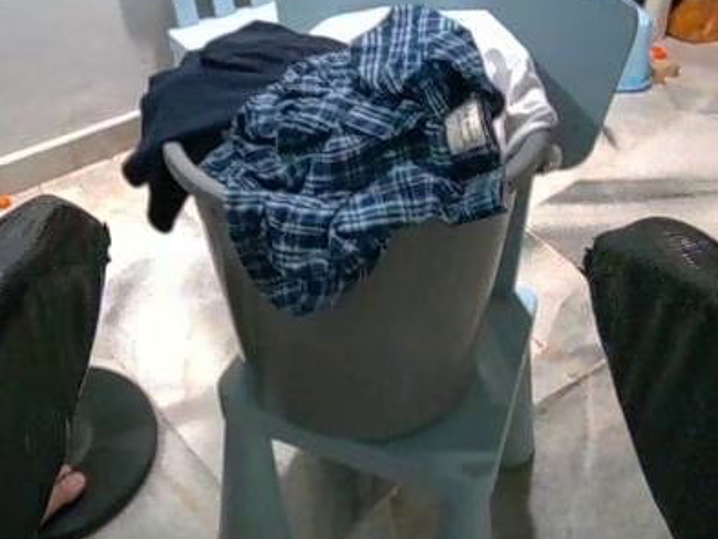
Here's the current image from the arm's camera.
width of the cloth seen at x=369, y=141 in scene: 0.212m.
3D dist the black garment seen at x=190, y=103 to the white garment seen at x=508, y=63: 0.279m.
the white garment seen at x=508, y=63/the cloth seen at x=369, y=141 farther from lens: The white garment.
